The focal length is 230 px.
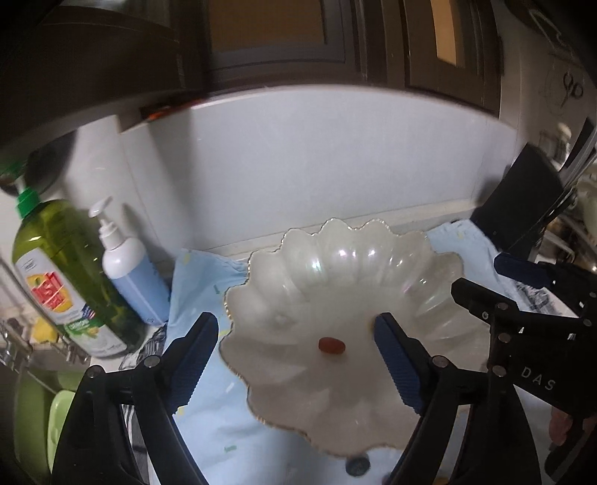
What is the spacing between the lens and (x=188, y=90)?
173mm

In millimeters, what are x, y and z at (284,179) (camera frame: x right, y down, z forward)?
(-14, -91, 270)

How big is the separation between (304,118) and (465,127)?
30.0 centimetres

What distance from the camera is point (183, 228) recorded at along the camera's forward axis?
0.888ft

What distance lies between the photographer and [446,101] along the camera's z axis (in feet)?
0.885

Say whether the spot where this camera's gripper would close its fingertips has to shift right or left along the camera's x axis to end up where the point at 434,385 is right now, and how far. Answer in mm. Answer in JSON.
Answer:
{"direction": "right", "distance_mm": 49}

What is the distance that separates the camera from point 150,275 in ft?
0.766

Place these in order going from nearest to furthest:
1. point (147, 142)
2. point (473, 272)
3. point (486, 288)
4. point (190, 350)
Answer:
1. point (190, 350)
2. point (486, 288)
3. point (147, 142)
4. point (473, 272)

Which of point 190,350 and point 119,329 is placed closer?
point 190,350

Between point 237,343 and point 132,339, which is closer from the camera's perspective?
point 237,343

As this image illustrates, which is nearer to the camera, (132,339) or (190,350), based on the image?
(190,350)

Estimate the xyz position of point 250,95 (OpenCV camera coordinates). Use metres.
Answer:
(-0.048, -0.168, 0.198)

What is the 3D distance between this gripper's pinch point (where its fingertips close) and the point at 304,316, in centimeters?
14.3

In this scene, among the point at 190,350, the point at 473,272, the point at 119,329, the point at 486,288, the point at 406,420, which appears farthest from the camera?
the point at 473,272

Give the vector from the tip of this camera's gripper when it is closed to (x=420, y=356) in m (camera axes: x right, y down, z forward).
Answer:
(0.049, 0.005, -0.057)

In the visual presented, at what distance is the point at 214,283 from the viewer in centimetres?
30.3

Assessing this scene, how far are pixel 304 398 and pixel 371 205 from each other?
0.906ft

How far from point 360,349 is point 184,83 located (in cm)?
33.2

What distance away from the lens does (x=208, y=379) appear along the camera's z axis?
0.704 feet

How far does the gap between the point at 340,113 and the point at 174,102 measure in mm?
199

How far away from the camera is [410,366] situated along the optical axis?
70mm

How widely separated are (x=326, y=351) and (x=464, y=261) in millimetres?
280

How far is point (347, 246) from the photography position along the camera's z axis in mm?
309

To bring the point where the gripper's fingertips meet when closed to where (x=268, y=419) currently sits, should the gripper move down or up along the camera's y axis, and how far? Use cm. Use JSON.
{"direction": "down", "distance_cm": 8.2}

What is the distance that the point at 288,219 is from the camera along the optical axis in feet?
1.014

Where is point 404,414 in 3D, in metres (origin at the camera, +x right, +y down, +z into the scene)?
(0.102, 0.150, 0.158)

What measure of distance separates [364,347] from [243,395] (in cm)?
14.0
